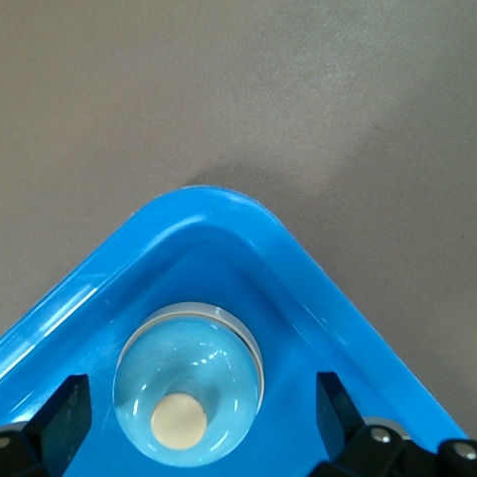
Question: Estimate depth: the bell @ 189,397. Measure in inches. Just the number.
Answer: 5.3

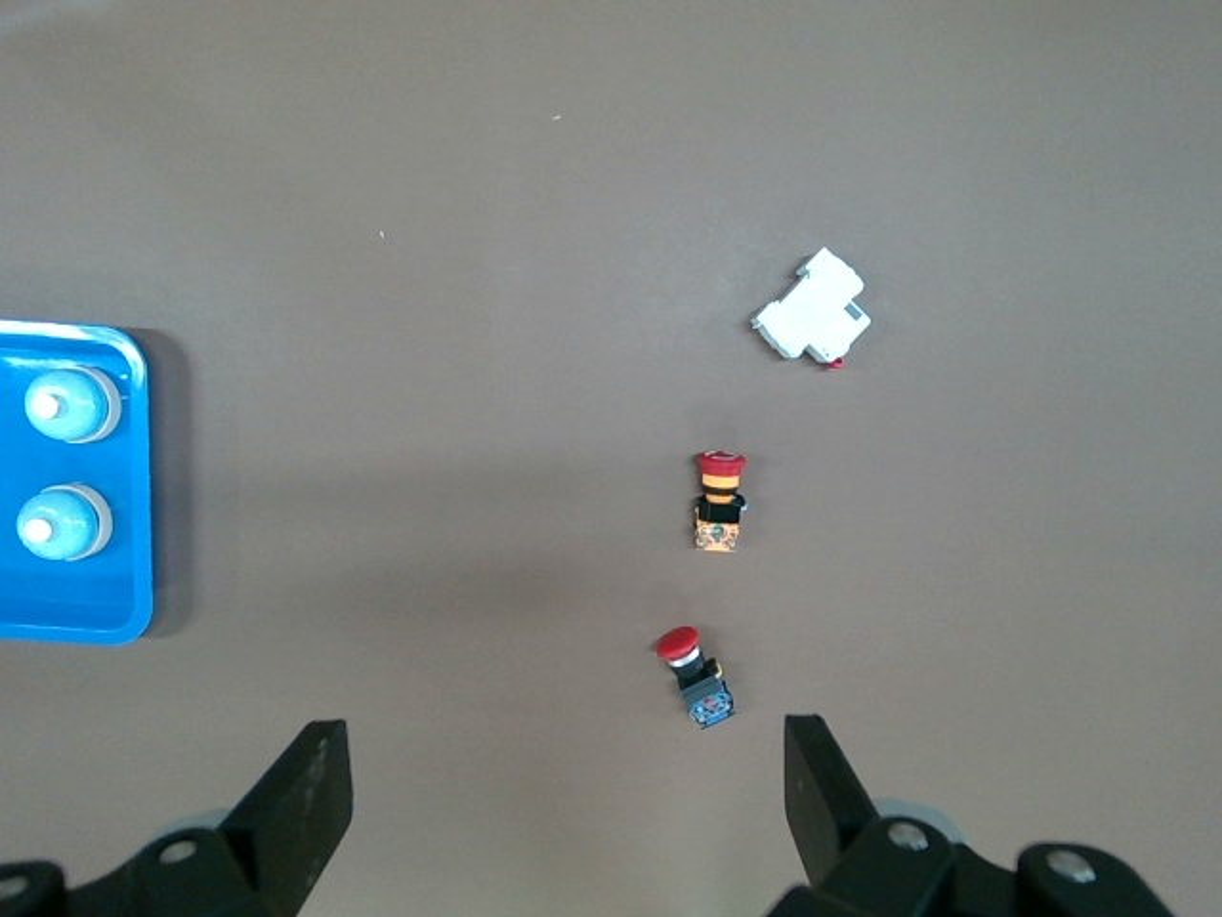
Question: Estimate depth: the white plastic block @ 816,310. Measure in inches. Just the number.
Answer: 22.0

